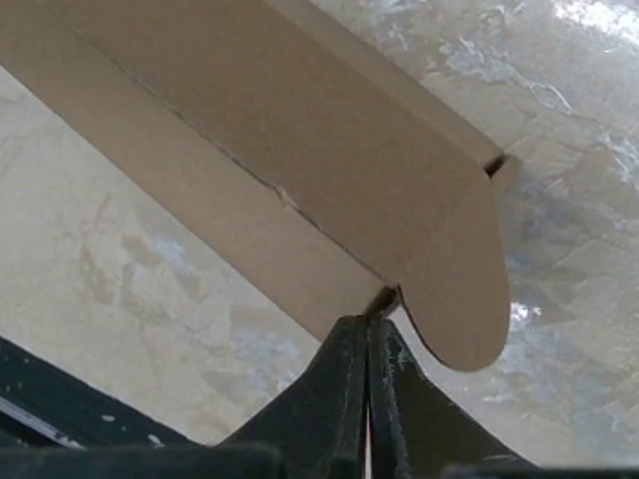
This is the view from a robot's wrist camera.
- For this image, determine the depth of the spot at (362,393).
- 10.2 cm
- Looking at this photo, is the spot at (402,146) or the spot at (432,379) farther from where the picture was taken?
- the spot at (432,379)
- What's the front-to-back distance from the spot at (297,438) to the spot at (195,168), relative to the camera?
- 8.5 cm
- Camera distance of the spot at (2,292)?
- 32.1 cm
